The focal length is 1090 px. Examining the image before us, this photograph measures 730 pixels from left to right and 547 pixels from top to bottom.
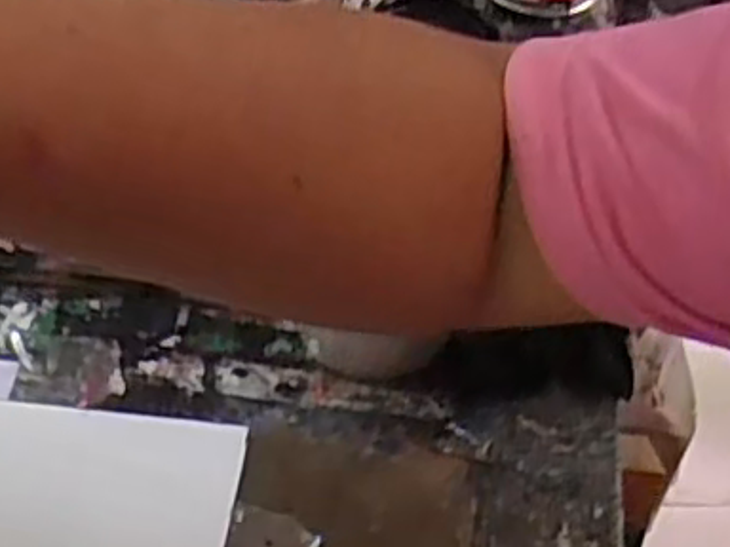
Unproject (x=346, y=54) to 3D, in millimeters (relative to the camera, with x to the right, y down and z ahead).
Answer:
(-4, -54, 272)

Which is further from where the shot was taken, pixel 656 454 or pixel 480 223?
pixel 656 454

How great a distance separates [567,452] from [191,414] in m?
0.21

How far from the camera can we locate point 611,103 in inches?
11.93

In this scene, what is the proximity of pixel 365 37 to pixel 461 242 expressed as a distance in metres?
0.07

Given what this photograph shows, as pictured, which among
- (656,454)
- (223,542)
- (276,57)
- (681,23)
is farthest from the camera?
(656,454)

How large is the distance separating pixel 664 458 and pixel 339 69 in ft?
1.70

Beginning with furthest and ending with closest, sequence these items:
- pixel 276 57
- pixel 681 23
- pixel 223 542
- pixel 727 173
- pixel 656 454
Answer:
pixel 656 454, pixel 223 542, pixel 681 23, pixel 727 173, pixel 276 57

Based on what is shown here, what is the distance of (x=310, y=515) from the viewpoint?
1.905 ft

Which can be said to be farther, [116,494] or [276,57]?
[116,494]

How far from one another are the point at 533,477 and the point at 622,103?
13.41 inches

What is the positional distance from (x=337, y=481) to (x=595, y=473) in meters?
0.14

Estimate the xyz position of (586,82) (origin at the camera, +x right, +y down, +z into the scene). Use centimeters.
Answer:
(6.3, -5.4, 30.9)

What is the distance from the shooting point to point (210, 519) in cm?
57.3

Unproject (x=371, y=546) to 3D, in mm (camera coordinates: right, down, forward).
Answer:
(4, 143, 570)

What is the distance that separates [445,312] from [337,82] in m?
0.10

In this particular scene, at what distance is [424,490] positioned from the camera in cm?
59.5

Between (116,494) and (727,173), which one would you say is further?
(116,494)

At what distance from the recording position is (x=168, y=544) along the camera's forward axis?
565 mm

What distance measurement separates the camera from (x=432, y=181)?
30.3cm

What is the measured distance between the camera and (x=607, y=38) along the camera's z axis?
320mm

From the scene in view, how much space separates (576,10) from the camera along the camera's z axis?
0.89m

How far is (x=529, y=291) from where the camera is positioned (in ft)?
1.14
